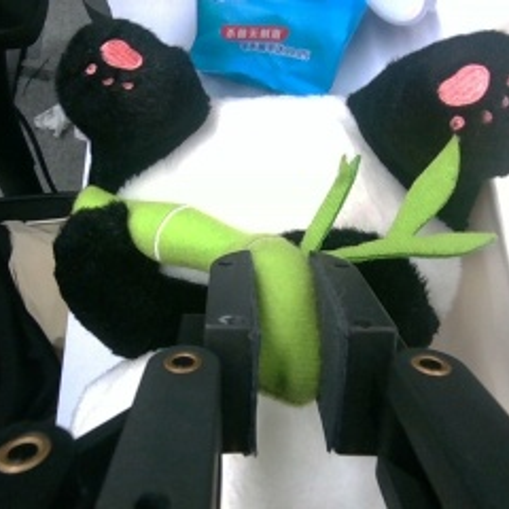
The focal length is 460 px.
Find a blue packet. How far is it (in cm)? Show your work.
Location: (268, 43)
Endpoints: (191, 47), (344, 47)
Size in the image = 344 - 191 = 153 px
True size: about 11.0 cm
Depth = focal length * true size / size in the image = 460 * 11.0 / 153 = 33.1 cm
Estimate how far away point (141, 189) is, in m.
0.172
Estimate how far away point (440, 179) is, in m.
0.136
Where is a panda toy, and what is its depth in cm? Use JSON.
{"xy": [238, 158], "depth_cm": 15.5}
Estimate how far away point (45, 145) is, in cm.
121.6
